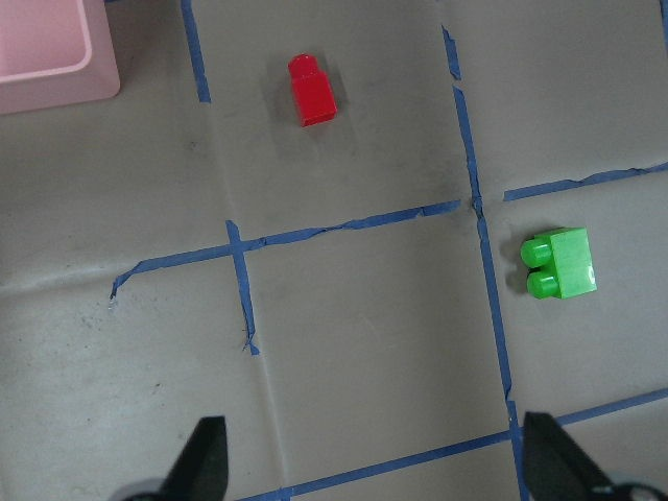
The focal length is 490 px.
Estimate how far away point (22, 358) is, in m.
0.430
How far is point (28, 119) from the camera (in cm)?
42.1
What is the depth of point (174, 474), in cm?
11.3
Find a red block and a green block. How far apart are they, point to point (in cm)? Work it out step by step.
Red block: pixel (311, 89), depth ≈ 42.1 cm
Green block: pixel (557, 256), depth ≈ 45.9 cm
Offset in the image plane ≈ 27.3 cm
Depth offset = 45.9 - 42.1 = 3.8 cm
Straight-line distance = √(offset in the image plane² + depth offset²) = √(27.3² + 3.8²) = 27.6 cm
